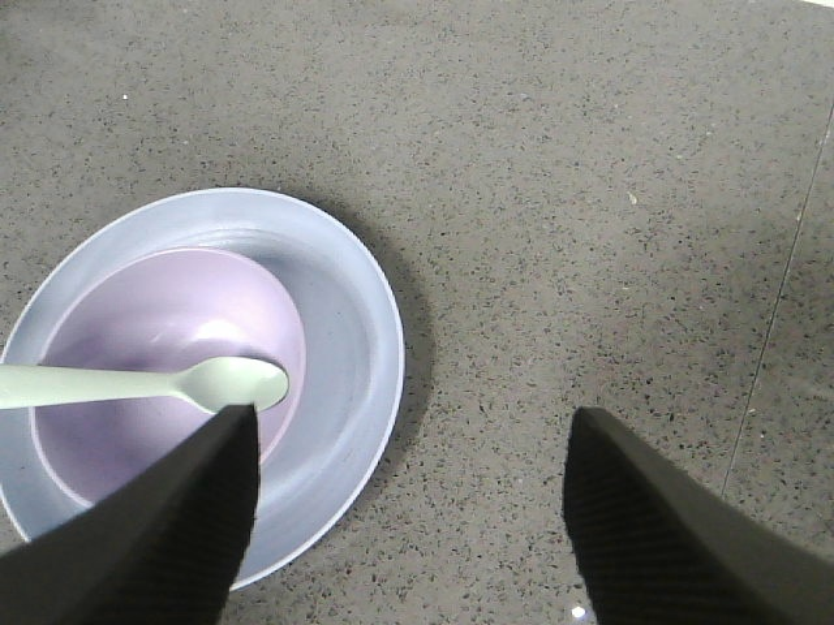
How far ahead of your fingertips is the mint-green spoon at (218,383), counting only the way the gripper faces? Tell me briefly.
The gripper's remaining advance to be level with the mint-green spoon at (218,383) is 19.7 cm.
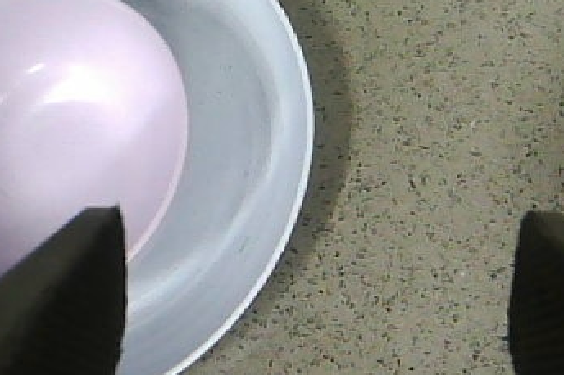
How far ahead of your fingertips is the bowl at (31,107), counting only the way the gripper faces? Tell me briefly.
The gripper's remaining advance to be level with the bowl at (31,107) is 23.7 cm.
